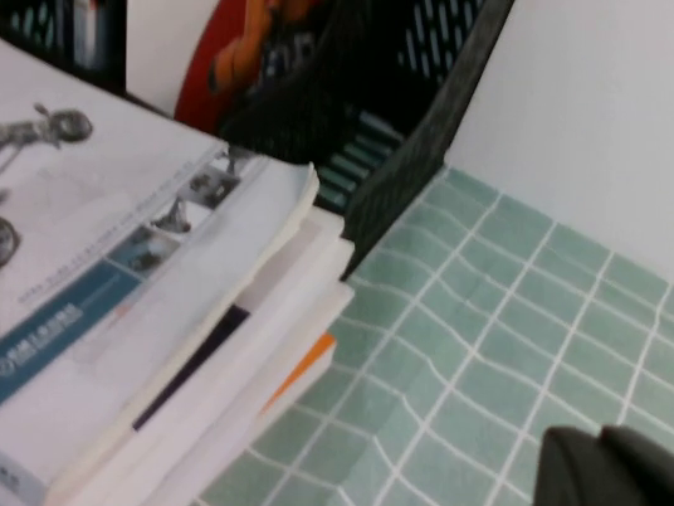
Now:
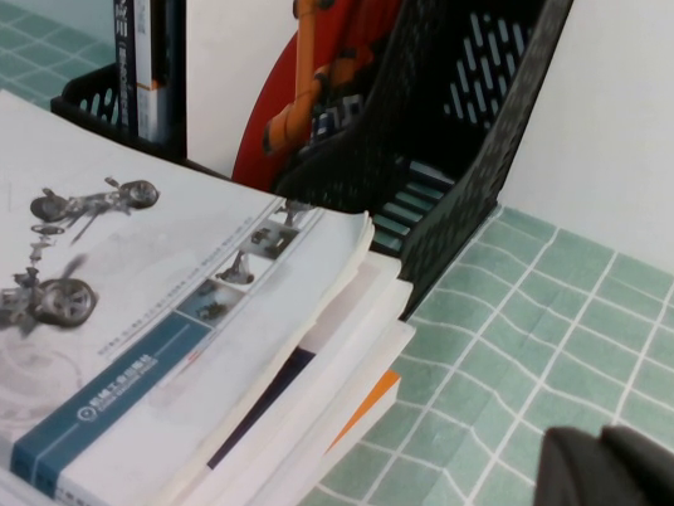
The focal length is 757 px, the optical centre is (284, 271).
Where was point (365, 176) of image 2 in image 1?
[314, 126]
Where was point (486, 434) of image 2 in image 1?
[417, 402]
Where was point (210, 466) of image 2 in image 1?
[135, 428]
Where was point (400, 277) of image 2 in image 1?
[342, 236]
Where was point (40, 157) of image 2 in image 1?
out of view
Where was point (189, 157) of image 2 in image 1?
[128, 89]
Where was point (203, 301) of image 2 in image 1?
[135, 250]
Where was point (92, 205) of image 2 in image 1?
[19, 135]
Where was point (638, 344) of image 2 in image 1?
[570, 317]
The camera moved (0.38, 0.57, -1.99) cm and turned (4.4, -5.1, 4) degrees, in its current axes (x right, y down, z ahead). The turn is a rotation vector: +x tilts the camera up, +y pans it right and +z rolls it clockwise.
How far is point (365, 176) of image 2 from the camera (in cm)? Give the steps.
In image 1: (314, 126)
Lens distortion: small
Without the rotation = (314, 126) rotated by (-4.4, 5.1, -4) degrees = (373, 181)
Parallax in x = 373 - 365 = 8 px, too small to triangulate
Depth ≈ 57.5 cm
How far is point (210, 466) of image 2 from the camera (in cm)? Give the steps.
In image 1: (135, 428)
Lens distortion: small
Without the rotation = (135, 428) rotated by (-4.4, 5.1, -4) degrees = (215, 495)
Parallax in y = 495 - 466 = 29 px
Pixels from centre = 495 - 271 = 224 px
Depth = (focal length × move down - pixels from centre × move ahead) / parallax = (757 × 0.57 - 224 × (-1.99)) / 29 = (431.49 - (-445.76)) / 29 = 877.25 / 29 = 30.2 cm
